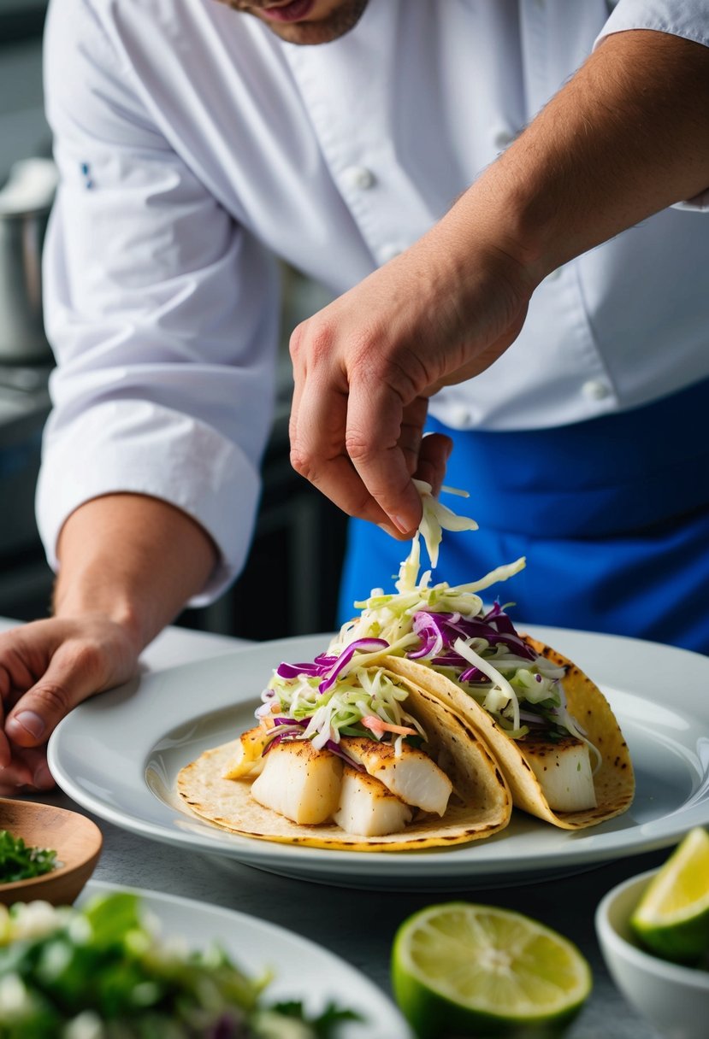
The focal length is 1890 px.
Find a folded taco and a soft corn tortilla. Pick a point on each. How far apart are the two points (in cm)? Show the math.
Folded taco: at (502, 689), depth ~ 84.6 cm
Soft corn tortilla: at (421, 832), depth ~ 80.0 cm
Gap across the image ~ 6.8 cm
Depth gap = 84.6 - 80.0 = 4.6 cm
Total distance = sqrt(gap across the image**2 + depth gap**2) = sqrt(6.8**2 + 4.6**2) = 8.2 cm
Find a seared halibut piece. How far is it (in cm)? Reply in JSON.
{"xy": [403, 772], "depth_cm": 81.1}
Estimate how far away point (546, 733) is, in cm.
85.6
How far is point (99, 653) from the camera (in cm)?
91.6
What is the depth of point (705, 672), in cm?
92.3
